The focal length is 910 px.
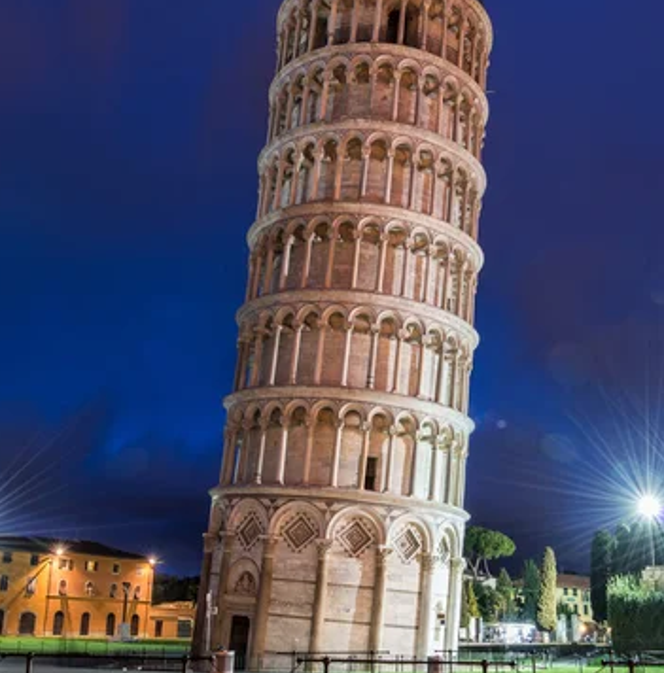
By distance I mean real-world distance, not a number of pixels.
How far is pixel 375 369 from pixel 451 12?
2003cm

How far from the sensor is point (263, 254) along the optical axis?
147ft

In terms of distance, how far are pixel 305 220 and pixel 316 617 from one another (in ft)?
58.4

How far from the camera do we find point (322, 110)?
146 feet

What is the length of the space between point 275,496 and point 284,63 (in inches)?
910

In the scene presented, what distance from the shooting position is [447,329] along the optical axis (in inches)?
1679

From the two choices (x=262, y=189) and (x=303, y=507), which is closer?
(x=303, y=507)

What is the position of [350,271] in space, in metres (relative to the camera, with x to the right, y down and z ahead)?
(0.89, -3.02, 41.74)

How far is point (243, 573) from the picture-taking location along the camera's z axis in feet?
128

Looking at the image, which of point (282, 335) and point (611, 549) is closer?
point (282, 335)

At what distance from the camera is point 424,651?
3814 centimetres

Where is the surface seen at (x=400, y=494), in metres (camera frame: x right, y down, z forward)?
(2.97, 6.82, 39.33)

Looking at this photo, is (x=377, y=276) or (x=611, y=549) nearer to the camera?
(x=377, y=276)

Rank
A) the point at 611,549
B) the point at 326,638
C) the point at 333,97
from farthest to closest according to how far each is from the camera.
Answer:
the point at 611,549 → the point at 333,97 → the point at 326,638

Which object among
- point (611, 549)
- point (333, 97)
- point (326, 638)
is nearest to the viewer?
point (326, 638)

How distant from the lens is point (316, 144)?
144 feet

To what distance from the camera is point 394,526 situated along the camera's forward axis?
38687 millimetres

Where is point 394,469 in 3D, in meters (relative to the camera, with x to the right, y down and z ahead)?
(2.74, 5.81, 39.67)

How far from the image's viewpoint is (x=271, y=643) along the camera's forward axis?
37258 mm

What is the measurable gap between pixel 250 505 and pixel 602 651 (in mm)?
24209

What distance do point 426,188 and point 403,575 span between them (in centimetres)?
1836

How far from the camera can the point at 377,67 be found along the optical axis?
145ft

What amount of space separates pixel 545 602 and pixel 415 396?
4487 cm
